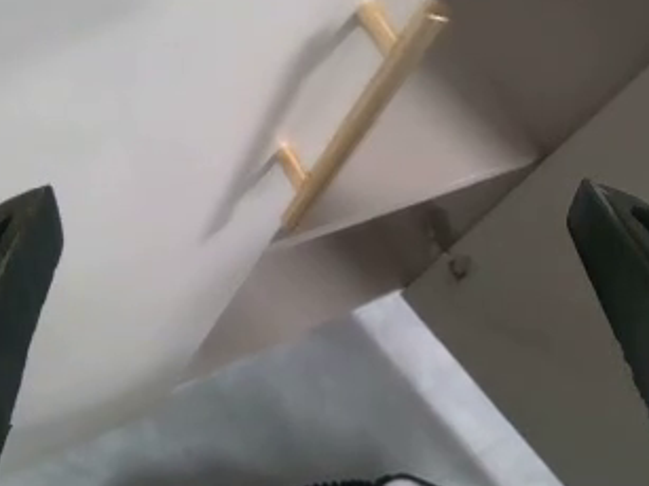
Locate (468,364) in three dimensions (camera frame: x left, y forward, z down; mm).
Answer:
(-186, 926, 162)

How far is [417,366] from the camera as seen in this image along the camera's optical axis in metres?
1.060

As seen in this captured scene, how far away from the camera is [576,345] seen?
2.628 feet

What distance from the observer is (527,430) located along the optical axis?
2.964ft

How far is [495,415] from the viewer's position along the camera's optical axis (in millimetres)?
1077

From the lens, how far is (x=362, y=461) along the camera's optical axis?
94.1cm

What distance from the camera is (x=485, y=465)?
102.4cm

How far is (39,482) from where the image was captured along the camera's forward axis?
0.738 metres

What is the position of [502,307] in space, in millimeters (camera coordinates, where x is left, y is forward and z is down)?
(-211, 850, 79)

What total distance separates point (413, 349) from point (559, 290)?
0.331 metres

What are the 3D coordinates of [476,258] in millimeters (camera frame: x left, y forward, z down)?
(-181, 849, 20)

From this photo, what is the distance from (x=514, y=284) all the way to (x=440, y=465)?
323 millimetres

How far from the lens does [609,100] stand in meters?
0.669

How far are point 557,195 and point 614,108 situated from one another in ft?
0.368

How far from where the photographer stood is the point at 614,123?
678mm

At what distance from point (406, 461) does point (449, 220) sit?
35.4 centimetres

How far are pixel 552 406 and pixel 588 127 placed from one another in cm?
35.2

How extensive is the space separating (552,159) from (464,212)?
0.140m
